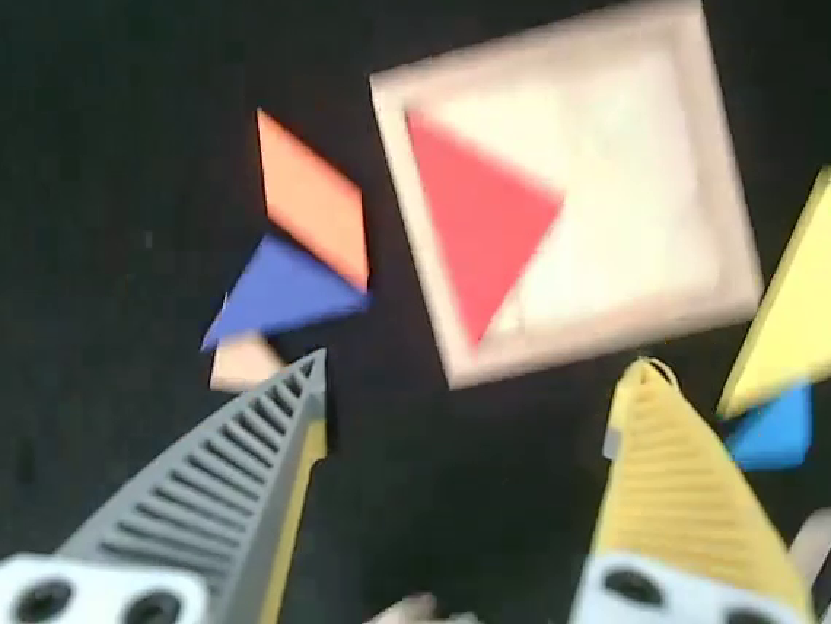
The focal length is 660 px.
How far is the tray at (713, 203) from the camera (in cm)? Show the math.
Real size ≈ 12.7 cm
Edges: (406, 227), (732, 150)
Size in the image = sqrt((732 - 406)^2 + (227 - 150)^2) = 335 px
Depth = focal length * real size / size in the image = 660 * 12.7 / 335 = 25.0 cm
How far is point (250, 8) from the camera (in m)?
0.245
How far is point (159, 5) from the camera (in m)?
0.245
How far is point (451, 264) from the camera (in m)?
0.258
